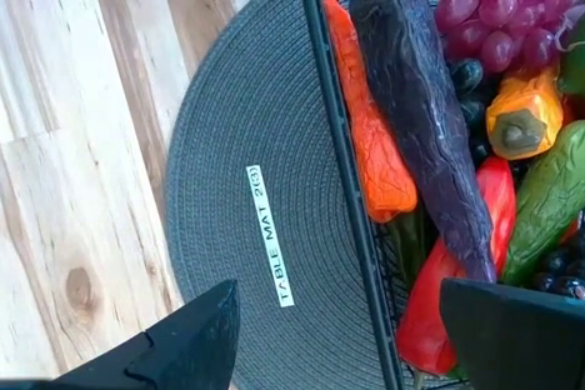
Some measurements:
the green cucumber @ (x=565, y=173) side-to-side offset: 5.0 inches right.
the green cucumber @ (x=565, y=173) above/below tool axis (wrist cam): 0.3 inches up.
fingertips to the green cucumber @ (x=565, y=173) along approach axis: 4.4 inches.
